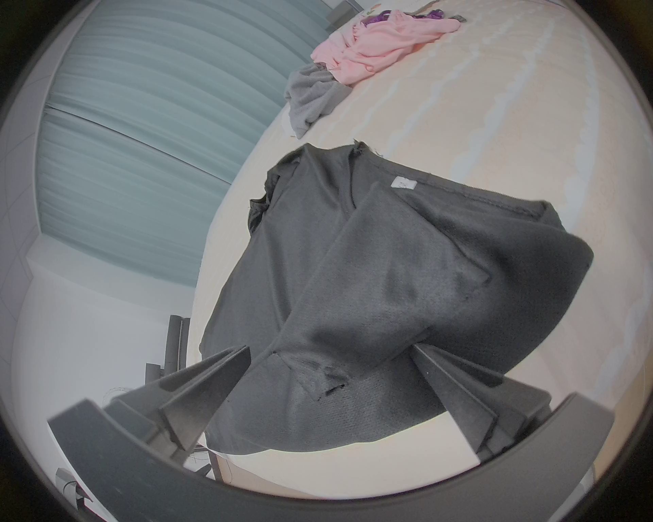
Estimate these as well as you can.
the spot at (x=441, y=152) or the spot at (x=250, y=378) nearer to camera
The spot at (x=441, y=152).

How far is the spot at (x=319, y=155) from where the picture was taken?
208 millimeters.

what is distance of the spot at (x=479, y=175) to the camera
86 millimeters.

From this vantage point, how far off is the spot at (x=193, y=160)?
1127 millimeters.

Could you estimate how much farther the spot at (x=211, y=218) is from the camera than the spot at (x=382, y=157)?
1409 millimeters.

